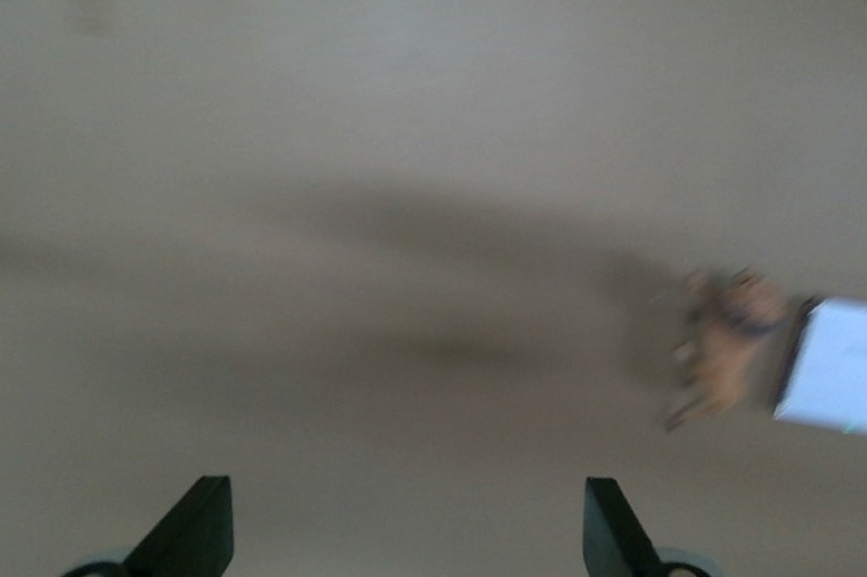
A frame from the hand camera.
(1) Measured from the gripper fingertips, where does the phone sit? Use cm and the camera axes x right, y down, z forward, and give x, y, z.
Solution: (28.7, 0.8, 24.3)
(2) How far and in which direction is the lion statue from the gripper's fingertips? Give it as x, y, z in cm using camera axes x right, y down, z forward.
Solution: (19.1, -1.0, 22.1)
